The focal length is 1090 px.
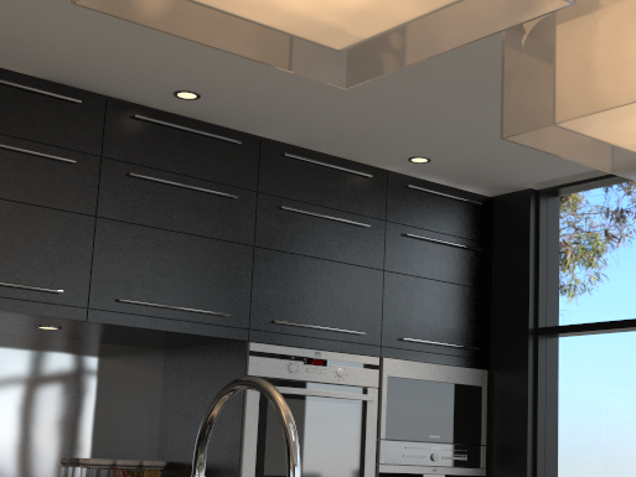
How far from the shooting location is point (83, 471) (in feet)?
15.3

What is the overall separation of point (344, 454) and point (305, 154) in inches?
52.1

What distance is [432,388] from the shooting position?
16.8 feet

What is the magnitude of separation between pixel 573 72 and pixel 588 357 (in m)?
3.11

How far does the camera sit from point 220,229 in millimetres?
4517

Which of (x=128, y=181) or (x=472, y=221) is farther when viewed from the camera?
(x=472, y=221)

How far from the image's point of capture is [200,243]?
4.45 m

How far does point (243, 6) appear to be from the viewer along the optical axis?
176cm

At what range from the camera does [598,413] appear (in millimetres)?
4919

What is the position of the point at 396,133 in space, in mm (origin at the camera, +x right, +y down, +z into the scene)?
(329, -441, 4584)

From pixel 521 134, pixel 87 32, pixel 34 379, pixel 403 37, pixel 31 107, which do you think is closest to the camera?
pixel 403 37

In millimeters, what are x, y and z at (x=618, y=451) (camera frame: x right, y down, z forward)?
(1337, 950, 4797)

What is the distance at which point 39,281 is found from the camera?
4018 millimetres

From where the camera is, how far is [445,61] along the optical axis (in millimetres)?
3748

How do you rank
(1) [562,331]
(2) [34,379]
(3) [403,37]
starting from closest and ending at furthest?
(3) [403,37] → (2) [34,379] → (1) [562,331]

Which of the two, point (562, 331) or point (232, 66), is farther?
point (562, 331)

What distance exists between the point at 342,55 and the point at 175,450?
317 cm

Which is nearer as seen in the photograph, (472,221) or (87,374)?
(87,374)

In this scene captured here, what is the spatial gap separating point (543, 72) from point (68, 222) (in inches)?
93.8

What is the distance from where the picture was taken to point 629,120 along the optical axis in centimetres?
220

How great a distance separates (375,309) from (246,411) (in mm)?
832

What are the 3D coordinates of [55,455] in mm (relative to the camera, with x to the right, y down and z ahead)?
(-1109, 919, 4690)

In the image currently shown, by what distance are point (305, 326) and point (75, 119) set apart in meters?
1.29
